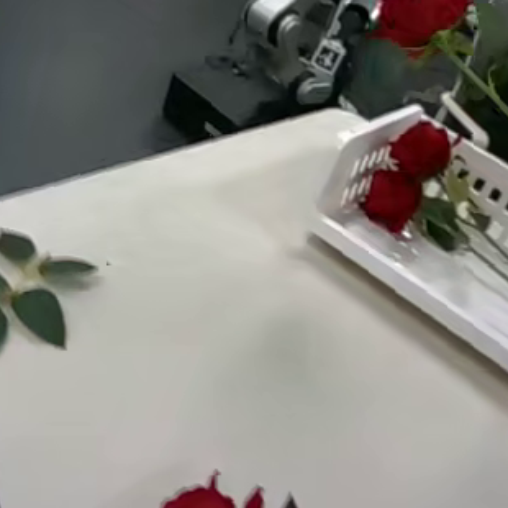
Which side should I shove the red flower at pixel x=421, y=151 from, left or right, so it slides out of the frame across the closer side edge?
A: left
B: right
A

Which side edge of the frame is the red flower at pixel x=421, y=151 closest to: left or right?
A: right
B: left
A

